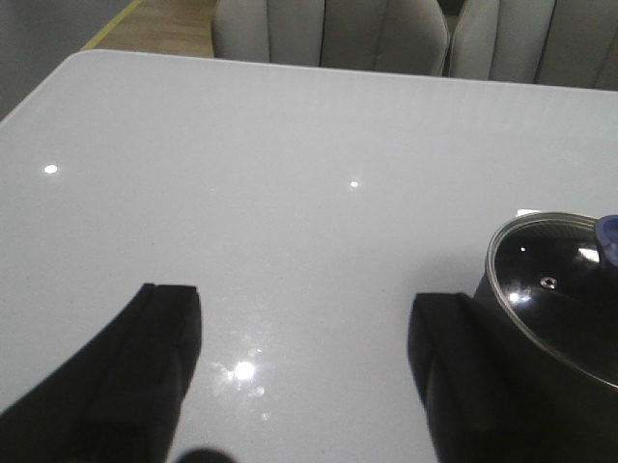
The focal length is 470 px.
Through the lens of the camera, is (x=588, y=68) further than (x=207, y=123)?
Yes

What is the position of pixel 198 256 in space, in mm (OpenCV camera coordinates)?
(-111, 46, 470)

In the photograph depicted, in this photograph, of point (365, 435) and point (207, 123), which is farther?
point (207, 123)

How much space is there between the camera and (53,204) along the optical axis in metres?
0.51

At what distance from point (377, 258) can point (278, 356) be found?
0.501ft

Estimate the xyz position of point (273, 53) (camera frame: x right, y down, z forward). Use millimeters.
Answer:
(-81, -352, 1069)

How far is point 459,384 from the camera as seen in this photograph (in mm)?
83

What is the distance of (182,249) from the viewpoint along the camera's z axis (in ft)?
1.56

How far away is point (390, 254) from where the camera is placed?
19.36 inches

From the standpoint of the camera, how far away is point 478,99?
785 millimetres

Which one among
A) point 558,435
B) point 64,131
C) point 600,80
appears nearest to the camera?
point 558,435

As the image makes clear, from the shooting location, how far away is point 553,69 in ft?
3.62

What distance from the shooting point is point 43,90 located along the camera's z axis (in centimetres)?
69.7

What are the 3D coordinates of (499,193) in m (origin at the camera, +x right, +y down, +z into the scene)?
(0.235, -0.021, 0.590)

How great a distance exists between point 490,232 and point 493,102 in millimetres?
336

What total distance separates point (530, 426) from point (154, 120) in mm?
655

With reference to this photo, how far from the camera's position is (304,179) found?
1.905ft

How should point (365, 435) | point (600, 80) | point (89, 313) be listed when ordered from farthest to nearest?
point (600, 80), point (89, 313), point (365, 435)

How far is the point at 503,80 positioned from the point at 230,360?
3.225 ft

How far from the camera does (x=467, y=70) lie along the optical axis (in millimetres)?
1031

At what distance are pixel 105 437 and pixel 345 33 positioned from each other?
1.10 meters

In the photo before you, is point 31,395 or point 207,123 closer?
point 31,395

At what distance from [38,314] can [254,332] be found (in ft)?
0.60
